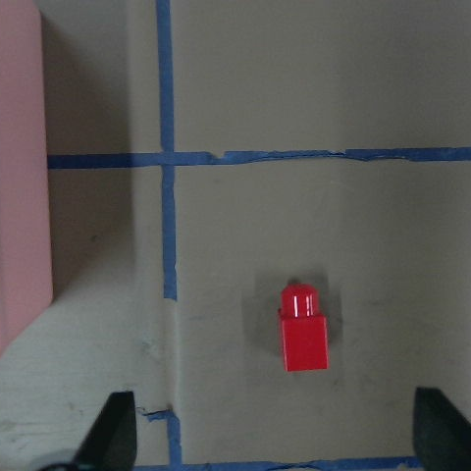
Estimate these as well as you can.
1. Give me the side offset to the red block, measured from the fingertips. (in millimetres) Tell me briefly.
Approximately 32 millimetres right.
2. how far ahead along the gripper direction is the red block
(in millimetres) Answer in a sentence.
The red block is 154 millimetres ahead.
